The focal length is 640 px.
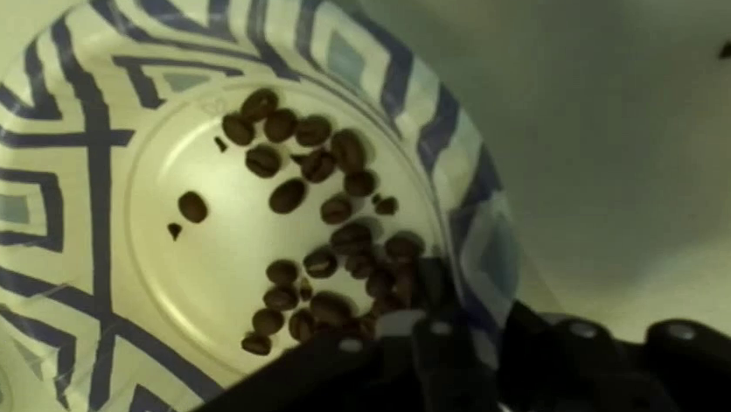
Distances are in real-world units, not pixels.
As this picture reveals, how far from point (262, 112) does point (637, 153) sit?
0.099 m

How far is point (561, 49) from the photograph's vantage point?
0.540 ft

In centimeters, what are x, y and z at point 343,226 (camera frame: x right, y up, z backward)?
(-0.7, -0.6, -18.6)

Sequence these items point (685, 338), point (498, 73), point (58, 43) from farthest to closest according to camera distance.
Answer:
point (498, 73) > point (58, 43) > point (685, 338)

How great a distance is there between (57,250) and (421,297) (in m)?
0.107

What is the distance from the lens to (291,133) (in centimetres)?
17.8

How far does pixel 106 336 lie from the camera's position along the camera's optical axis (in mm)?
194

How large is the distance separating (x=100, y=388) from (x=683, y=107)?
180mm

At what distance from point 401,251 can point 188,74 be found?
0.244 ft

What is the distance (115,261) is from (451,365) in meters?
0.124

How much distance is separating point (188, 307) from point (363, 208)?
0.225ft

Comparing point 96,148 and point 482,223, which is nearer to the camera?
point 482,223

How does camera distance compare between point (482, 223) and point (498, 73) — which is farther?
point (498, 73)

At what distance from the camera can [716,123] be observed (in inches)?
6.59

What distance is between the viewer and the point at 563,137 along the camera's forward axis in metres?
0.173

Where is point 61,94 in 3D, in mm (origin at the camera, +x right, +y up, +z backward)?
(-76, 28, -159)

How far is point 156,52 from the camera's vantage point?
0.151 metres

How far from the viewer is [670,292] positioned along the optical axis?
7.35 inches

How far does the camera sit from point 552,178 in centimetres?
17.8

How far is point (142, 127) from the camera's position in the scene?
17.8 centimetres

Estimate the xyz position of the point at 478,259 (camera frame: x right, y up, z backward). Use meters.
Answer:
(0.024, -0.011, -0.136)

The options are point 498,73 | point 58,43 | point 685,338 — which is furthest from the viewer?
point 498,73
